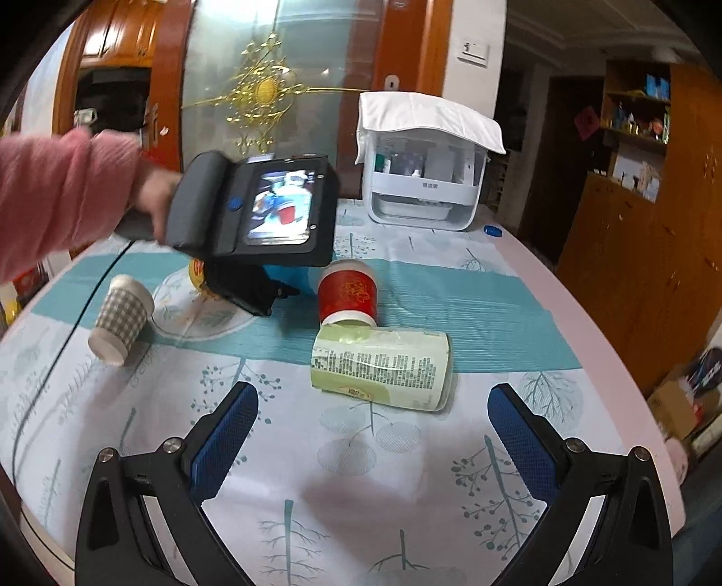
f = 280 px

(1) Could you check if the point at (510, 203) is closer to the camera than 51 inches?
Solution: no
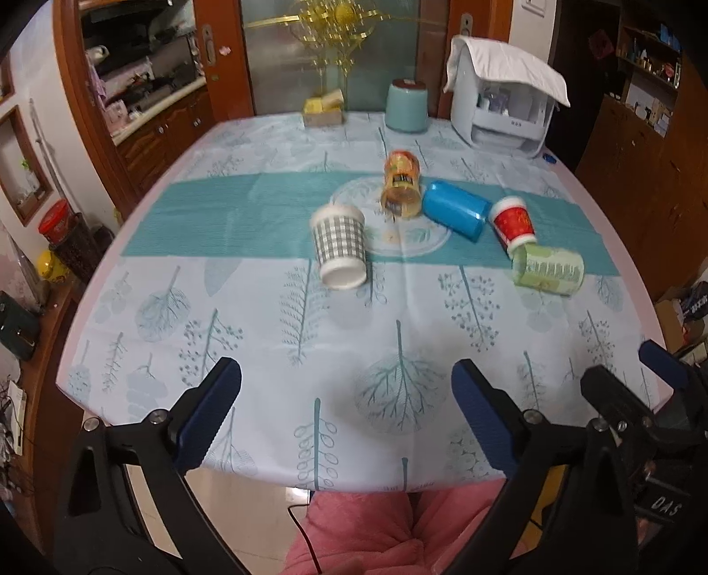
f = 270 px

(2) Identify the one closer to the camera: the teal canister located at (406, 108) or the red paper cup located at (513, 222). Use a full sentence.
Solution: Of the red paper cup located at (513, 222) and the teal canister located at (406, 108), the one nearer the lens is the red paper cup.
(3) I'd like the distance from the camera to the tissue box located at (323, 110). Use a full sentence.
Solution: The depth of the tissue box located at (323, 110) is 25.4 inches.
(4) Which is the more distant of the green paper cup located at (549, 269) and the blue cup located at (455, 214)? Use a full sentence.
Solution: Of the green paper cup located at (549, 269) and the blue cup located at (455, 214), the one with the larger depth is the blue cup.
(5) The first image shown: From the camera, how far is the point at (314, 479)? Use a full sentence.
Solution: The distance between the lens and the point at (314, 479) is 7.0 inches.
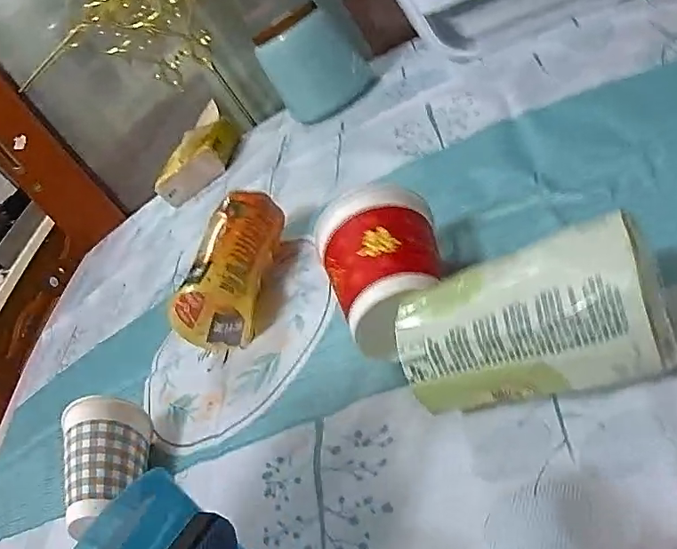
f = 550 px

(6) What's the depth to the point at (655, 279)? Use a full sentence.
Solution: The distance between the camera and the point at (655, 279) comes out to 6.9 inches.
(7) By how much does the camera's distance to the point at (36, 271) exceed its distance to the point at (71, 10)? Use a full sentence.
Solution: Compared with the point at (71, 10), the point at (36, 271) is farther from the lens by 39.4 inches.
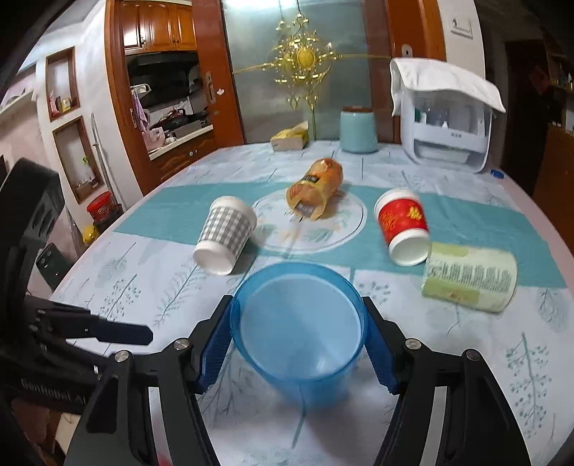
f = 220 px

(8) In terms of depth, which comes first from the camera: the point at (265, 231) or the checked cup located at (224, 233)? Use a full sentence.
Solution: Between the point at (265, 231) and the checked cup located at (224, 233), the one that comes first in depth is the checked cup located at (224, 233).
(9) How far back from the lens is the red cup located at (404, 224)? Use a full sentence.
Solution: The red cup located at (404, 224) is at a depth of 9.3 inches.
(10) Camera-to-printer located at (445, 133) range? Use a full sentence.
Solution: From where the picture was taken, the printer located at (445, 133) is about 16.5 inches away.
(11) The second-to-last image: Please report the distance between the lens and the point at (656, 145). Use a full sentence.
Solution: The range from the camera to the point at (656, 145) is 12.3 inches.
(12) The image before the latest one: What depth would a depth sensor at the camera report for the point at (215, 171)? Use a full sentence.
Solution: The point at (215, 171) appears at a camera distance of 30.5 inches.
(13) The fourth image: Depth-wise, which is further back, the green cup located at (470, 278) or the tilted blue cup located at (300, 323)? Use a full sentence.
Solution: Seen from the camera, of the green cup located at (470, 278) and the tilted blue cup located at (300, 323) the further one is the green cup.
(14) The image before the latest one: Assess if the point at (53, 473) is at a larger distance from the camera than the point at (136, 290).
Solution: no
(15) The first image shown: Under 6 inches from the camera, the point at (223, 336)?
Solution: no
